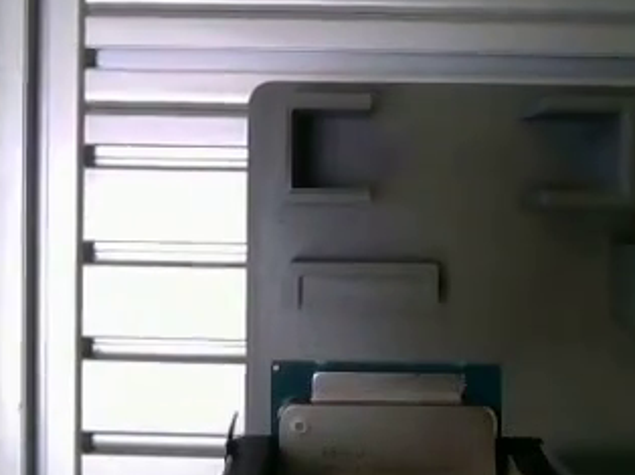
Prompt: Point (617, 67) is how far from the grey fixture near (486, 235)?
Response: approximately 8.7 cm

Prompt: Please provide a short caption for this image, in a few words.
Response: Robotic gripper above a grey fixture plate

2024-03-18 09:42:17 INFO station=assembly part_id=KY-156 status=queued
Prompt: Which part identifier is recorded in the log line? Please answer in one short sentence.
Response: The recorded part identifier is KY-156.

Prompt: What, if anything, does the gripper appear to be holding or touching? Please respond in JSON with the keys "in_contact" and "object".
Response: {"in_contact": true, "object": "flat metal-topped component with a blue-green board edge"}

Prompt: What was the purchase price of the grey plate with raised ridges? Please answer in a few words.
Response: The photo cannot show that.

